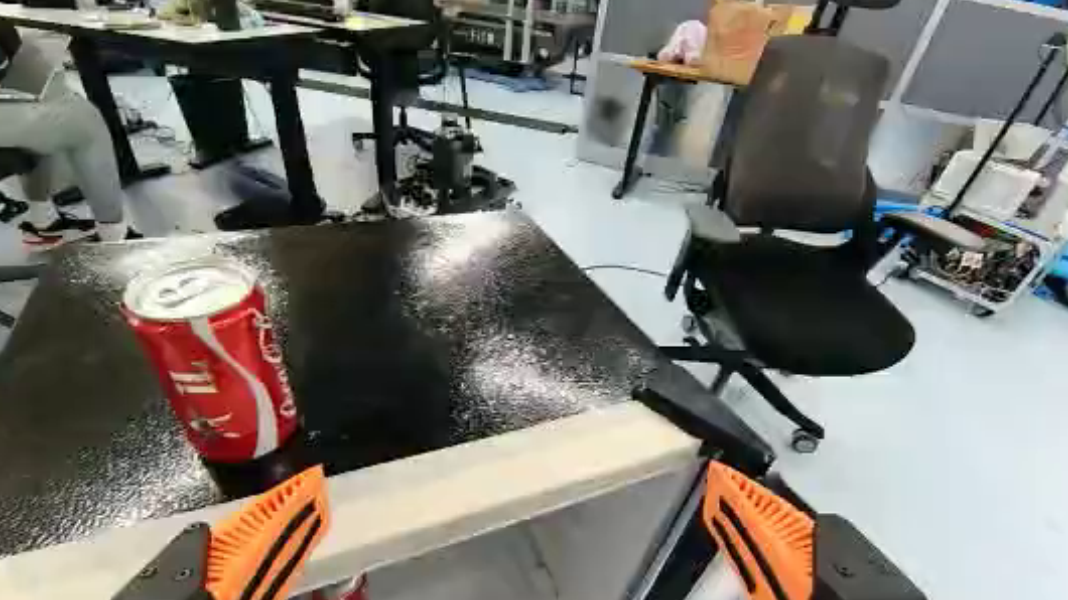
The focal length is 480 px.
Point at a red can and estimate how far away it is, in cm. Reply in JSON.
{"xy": [200, 315], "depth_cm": 21.5}
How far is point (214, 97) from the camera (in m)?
2.738
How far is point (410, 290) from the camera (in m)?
0.433
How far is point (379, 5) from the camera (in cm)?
227.9
